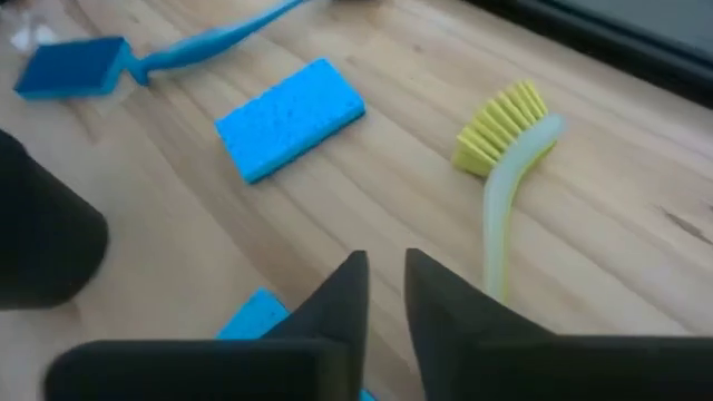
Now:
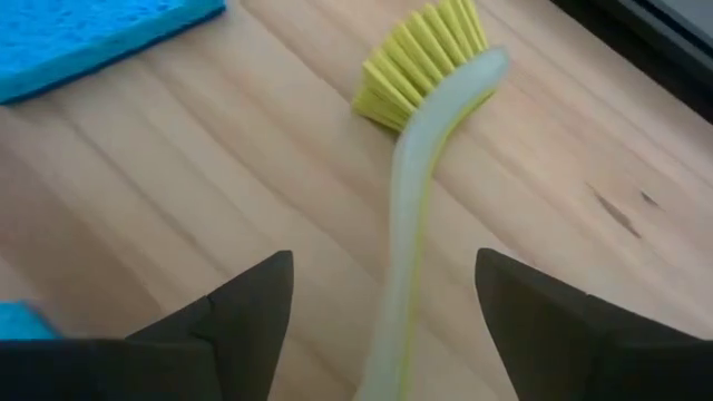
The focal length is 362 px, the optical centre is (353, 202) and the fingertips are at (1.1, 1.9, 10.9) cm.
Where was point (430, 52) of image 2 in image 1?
[503, 124]
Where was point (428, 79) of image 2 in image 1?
[503, 142]
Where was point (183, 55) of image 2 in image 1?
[342, 144]
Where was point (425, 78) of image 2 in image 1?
[500, 141]
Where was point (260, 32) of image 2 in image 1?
[388, 124]
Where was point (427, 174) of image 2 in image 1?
[508, 203]
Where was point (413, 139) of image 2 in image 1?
[496, 182]
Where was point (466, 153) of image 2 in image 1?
[540, 187]
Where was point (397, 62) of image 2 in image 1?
[480, 133]
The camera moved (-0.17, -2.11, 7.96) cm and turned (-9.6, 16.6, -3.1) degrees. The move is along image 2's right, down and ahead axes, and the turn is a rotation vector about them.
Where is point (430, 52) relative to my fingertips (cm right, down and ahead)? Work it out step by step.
In image 1: (503, 124)
Lens distortion: small
Without the rotation = (503, 124) rotated by (9.6, -16.6, 3.1) degrees = (400, 71)
Disparity in x = 400 − 430 = -30 px
Pixels from centre = 400 − 353 = 47 px
Depth = (focal length × move right − pixels from centre × move ahead) / disparity = (362 × (-0.17) − 47 × 7.96) / (-30) = (-61.54 − 374.12) / (-30) = -435.66 / (-30) = 14.5 cm
Right of the camera = (x − centre x) × depth / focal length = (430 − 353) × 14.5 / 362 = 3.1 cm
Down from the camera = (y − centre y) × depth / focal length = (52 − 202) × 14.5 / 362 = -6.0 cm
Offset = (right, down, depth) − fingertips = (3.1, -6.0, 14.5) − (1.1, 1.9, 10.9) = (2.0, -7.9, 3.6) cm
Between the fingers? no
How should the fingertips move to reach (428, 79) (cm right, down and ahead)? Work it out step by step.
In image 1: (503, 142)
Lens distortion: small
Without the rotation = (503, 142) rotated by (9.6, -16.6, 3.1) degrees = (398, 89)
Disparity in x = 398 − 428 = -30 px
Pixels from centre = 398 − 353 = 45 px
Depth = (focal length × move right − pixels from centre × move ahead) / disparity = (362 × (-0.17) − 45 × 7.96) / (-30) = (-61.54 − 358.2) / (-30) = -419.74 / (-30) = 14.0 cm
Right of the camera = (x − centre x) × depth / focal length = (428 − 353) × 14.0 / 362 = 2.9 cm
Down from the camera = (y − centre y) × depth / focal length = (79 − 202) × 14.0 / 362 = -4.8 cm
Offset = (right, down, depth) − fingertips = (2.9, -4.8, 14.0) − (1.1, 1.9, 10.9) = (1.8, -6.7, 3.1) cm
Between the fingers? no
